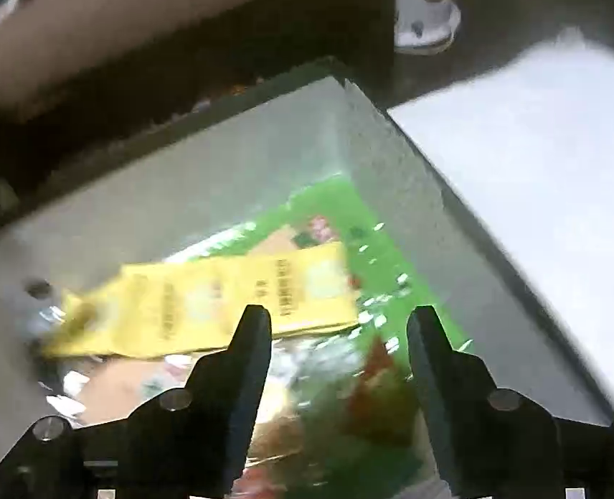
Can you tell how far the surface at [157, 36] is from the camera, in metres? No need to be exact. Just the number.
0.64
Depth of the surface at [502, 469] from the viewer, in metres? No need to be exact. Just the number.
0.07
What's the distance between the surface at [241, 445] and the surface at [285, 338], in metres? No need to be exact. Just the number.
0.17
